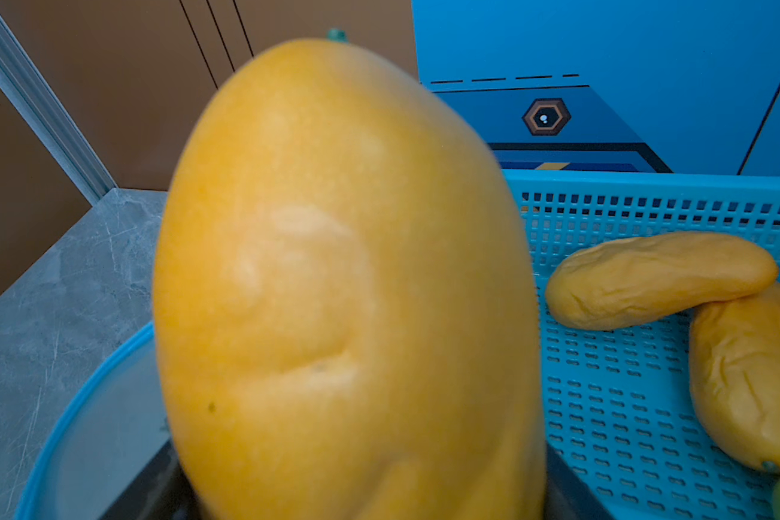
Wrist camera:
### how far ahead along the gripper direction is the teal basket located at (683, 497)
10.4cm.

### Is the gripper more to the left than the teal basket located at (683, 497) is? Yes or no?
Yes.

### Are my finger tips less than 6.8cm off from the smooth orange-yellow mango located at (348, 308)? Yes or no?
Yes.

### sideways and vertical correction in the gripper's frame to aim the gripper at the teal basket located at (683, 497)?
Right: 22.2cm, down: 20.0cm.

